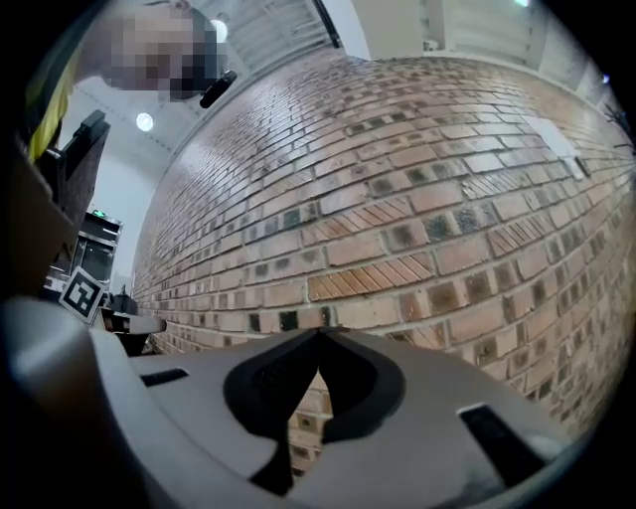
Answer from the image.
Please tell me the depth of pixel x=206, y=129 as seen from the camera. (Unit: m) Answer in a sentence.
Pixel x=206, y=129 appears at a camera distance of 1.544 m.
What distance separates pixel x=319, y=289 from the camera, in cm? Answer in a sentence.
Pixel x=319, y=289 appears at a camera distance of 29.4 cm.
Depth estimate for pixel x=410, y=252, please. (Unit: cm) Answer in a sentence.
In this image, the depth of pixel x=410, y=252 is roughly 24.4 cm.
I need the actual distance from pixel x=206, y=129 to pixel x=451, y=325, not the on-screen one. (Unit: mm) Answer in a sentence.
distance from pixel x=206, y=129 to pixel x=451, y=325 is roughly 3035 mm
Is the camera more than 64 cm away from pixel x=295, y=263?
no
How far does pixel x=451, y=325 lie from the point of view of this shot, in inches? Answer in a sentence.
The distance from the camera to pixel x=451, y=325 is 7.3 in.
